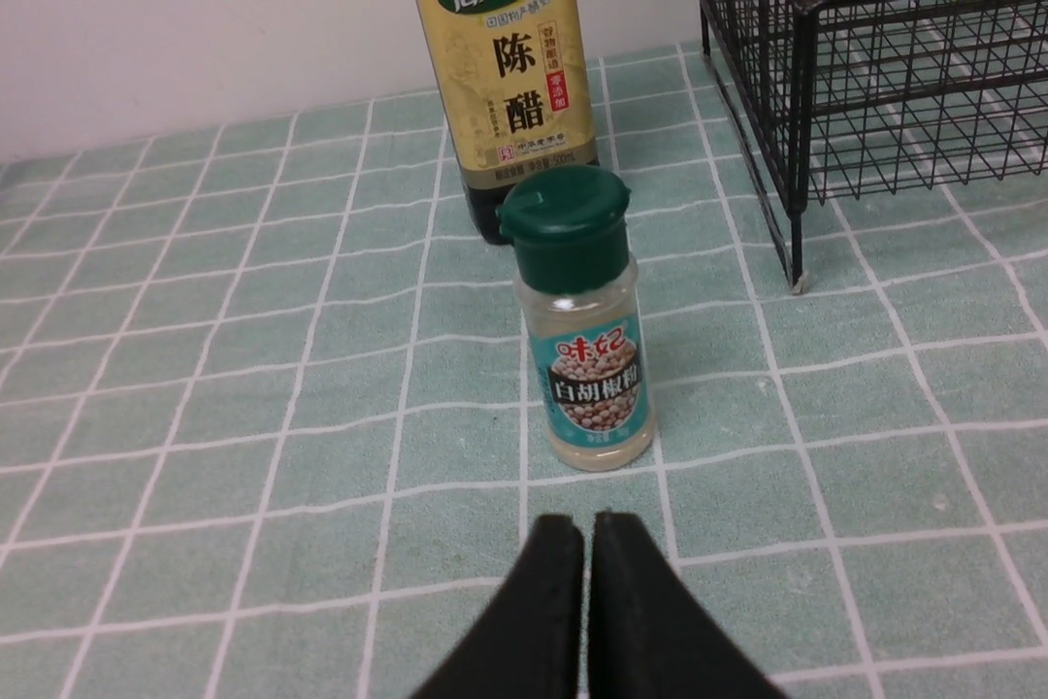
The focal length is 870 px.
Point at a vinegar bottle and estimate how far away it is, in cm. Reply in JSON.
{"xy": [514, 87], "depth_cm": 36.9}
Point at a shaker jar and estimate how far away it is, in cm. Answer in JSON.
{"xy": [588, 321], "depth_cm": 26.6}
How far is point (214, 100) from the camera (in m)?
0.561
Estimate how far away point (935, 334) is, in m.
0.333
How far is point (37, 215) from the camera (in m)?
0.510
